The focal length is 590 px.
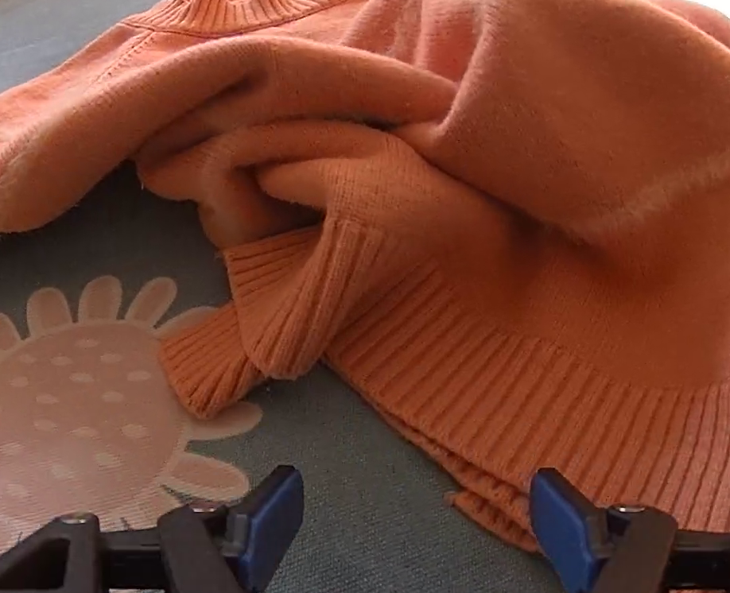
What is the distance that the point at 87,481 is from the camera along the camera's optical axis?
17.8cm

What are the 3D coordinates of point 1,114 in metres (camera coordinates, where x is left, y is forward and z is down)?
(0.231, 0.313, -0.118)

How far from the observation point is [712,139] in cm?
16.1

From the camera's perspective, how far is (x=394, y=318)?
0.679 feet

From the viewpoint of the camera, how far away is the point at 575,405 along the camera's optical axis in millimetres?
180

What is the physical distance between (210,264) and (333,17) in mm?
235

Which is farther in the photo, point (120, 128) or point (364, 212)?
point (120, 128)

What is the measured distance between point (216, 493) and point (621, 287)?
15.2 cm

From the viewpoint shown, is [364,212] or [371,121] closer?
[364,212]

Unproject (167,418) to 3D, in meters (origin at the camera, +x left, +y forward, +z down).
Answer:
(0.069, 0.196, 0.041)

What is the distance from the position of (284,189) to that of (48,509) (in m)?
0.14

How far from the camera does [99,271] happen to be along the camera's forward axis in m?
0.24

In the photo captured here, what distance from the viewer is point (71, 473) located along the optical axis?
180mm

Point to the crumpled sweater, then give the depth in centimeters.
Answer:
(501, 162), 18.6 centimeters

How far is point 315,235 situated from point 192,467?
0.331ft

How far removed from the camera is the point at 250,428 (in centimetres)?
19.4

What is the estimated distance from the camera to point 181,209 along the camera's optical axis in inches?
10.54

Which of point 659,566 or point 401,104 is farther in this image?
point 401,104
